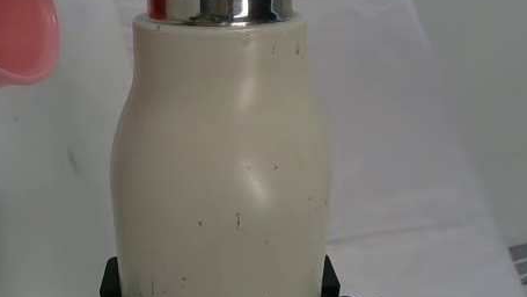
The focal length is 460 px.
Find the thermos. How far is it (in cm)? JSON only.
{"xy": [220, 197], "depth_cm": 11.3}
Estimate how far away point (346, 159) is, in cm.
48.7
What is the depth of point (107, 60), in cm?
39.8
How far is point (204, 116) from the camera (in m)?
0.112
